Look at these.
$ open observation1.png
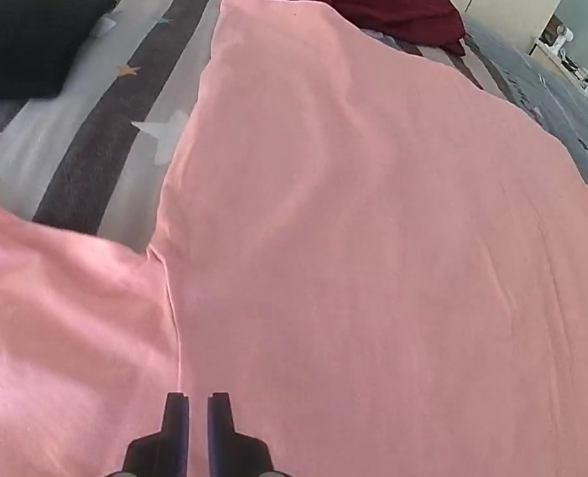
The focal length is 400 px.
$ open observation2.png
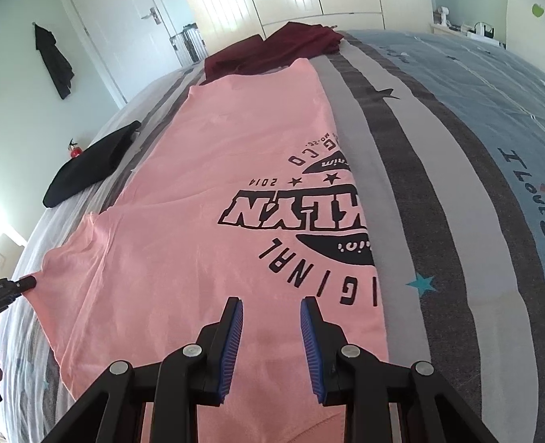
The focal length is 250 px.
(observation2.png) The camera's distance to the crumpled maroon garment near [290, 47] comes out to 54 cm.
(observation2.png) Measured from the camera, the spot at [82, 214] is 36 cm away.
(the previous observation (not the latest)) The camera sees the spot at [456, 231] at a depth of 30 cm.
